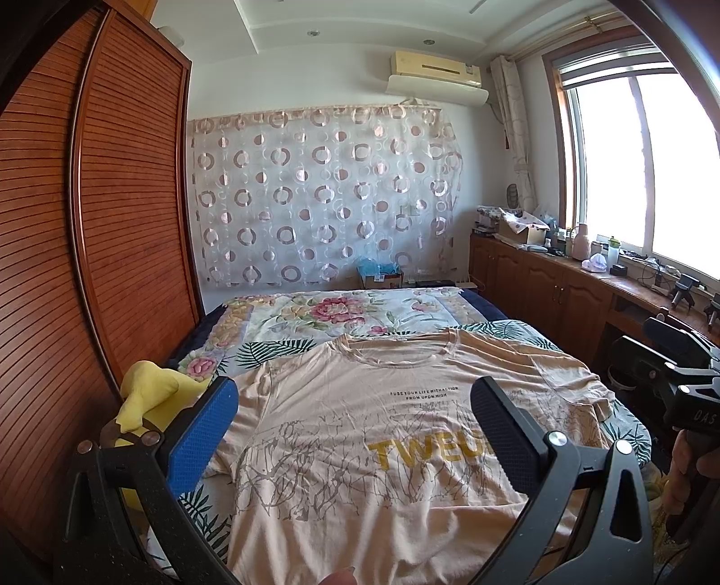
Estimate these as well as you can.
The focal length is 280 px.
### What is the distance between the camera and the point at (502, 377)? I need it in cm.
The point at (502, 377) appears at a camera distance of 39.8 centimetres.

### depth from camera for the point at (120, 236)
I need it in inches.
Seen from the camera, the point at (120, 236) lies at a depth of 25.6 inches.

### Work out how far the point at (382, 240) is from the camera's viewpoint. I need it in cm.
The estimated depth of the point at (382, 240) from the camera is 217.9 centimetres.

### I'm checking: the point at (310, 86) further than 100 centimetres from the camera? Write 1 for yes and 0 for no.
1

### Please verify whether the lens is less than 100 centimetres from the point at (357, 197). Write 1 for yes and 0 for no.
0

